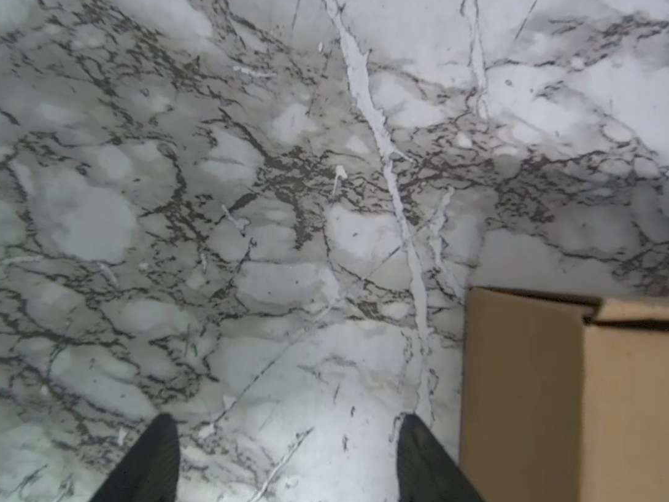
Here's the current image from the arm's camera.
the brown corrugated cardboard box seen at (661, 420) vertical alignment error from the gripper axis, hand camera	Up 0.5 centimetres
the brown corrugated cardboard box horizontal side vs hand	Right
